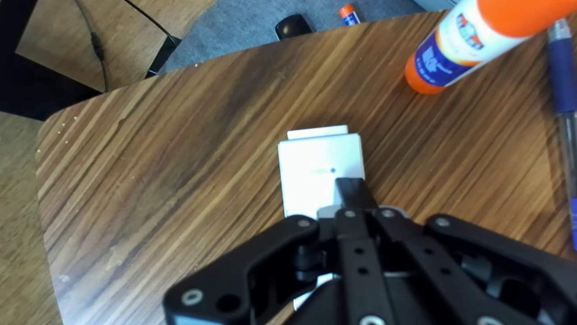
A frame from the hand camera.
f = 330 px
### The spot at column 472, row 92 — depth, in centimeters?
The depth is 19.0 cm.

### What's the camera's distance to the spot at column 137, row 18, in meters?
Approximately 1.176 m.

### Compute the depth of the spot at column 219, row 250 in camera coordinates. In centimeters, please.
19.2 cm, roughly.

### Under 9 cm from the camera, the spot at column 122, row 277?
no

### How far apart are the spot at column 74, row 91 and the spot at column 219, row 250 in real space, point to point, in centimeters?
Best guess: 71.2 cm.

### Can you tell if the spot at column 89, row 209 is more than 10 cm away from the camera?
yes

